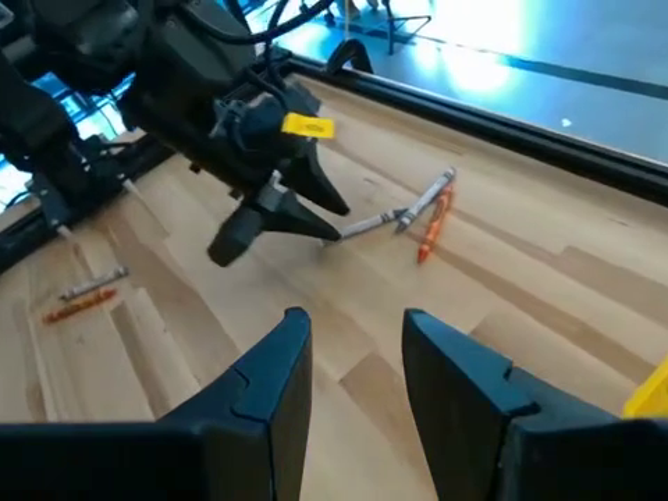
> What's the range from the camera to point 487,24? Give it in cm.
243.1 cm.
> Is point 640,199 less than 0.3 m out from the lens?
No.
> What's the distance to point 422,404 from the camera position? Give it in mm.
90 mm.
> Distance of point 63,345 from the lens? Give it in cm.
46.3 cm.
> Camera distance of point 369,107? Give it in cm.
57.8 cm.
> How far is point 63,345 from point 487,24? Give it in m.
2.613 m.
